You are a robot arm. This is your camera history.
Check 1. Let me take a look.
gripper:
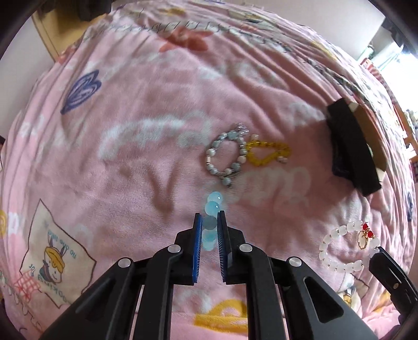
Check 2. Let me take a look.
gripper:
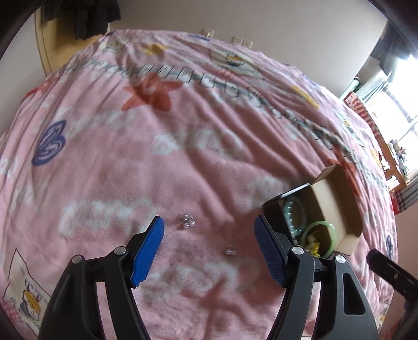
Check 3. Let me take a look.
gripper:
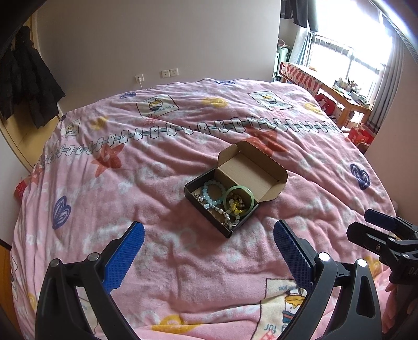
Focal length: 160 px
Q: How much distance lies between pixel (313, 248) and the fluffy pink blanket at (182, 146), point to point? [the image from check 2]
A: 28.1 cm
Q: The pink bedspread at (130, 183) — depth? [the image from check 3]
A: 42.6 cm
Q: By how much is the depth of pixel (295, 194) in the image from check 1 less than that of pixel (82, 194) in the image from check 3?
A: 19.5 cm
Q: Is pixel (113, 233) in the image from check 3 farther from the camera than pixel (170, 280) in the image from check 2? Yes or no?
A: Yes
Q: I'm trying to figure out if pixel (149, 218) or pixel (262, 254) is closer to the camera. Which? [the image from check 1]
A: Pixel (262, 254)
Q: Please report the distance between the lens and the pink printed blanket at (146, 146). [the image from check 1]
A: 19.5 cm
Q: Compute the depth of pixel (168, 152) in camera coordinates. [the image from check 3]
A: 48.1 cm
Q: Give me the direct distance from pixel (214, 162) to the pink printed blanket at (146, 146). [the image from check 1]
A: 9.0 cm
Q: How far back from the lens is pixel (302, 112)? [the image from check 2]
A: 37.8 cm
